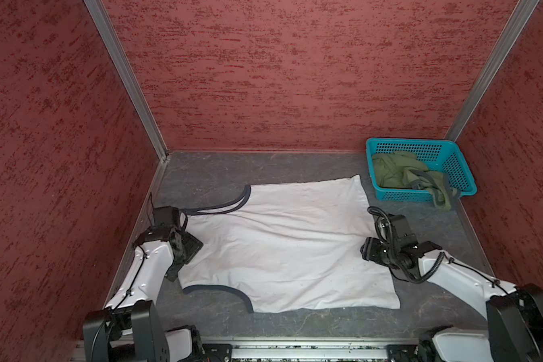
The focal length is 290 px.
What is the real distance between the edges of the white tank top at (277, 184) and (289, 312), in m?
0.466
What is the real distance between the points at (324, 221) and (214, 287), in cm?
42.0
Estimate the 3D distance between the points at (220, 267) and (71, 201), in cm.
43.4
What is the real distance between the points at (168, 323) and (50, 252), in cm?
34.8
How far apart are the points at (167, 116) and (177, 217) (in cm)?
56.0
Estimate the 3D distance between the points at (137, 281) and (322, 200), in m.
0.717
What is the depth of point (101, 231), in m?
0.871
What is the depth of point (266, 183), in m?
1.152
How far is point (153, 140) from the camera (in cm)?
119.8
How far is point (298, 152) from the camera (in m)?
1.255
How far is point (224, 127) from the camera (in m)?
1.178
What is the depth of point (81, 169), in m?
0.788
